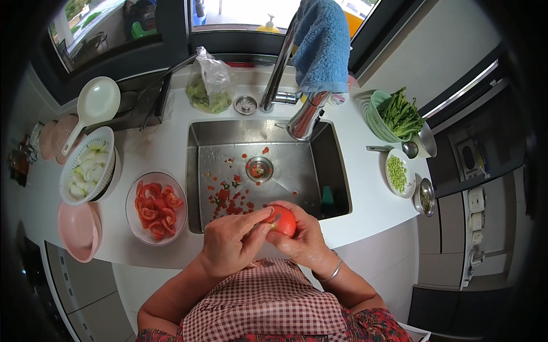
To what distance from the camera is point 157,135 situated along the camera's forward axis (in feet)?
1.669

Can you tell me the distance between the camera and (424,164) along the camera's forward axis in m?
0.775

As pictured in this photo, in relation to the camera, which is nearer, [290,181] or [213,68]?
[213,68]

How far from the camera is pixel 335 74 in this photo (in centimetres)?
18.4

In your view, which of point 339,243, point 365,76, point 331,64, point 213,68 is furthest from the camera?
point 365,76

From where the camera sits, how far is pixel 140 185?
1.369 ft

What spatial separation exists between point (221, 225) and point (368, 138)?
69.6cm

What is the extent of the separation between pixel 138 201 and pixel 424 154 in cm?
127.1

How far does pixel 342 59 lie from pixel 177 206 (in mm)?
499

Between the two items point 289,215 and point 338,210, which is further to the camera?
point 338,210

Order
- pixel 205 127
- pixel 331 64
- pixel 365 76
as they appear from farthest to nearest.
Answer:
pixel 205 127
pixel 365 76
pixel 331 64

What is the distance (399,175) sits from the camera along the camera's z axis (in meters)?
0.665

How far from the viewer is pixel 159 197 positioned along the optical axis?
42.7cm

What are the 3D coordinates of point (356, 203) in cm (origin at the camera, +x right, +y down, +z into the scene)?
(30.3, 10.4, 57.6)

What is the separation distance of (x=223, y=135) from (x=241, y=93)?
259 mm

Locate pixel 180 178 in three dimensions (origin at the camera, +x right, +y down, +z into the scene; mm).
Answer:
(-282, 11, 490)

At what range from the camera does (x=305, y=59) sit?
0.729 ft

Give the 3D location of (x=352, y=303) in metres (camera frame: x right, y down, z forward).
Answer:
(0.180, 0.290, 0.284)

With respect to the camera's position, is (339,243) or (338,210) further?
(338,210)

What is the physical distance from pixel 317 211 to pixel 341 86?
2.261ft

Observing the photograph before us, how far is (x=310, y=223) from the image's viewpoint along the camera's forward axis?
0.284 m

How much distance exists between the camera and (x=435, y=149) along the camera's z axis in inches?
27.54

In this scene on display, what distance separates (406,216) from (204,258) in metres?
0.814
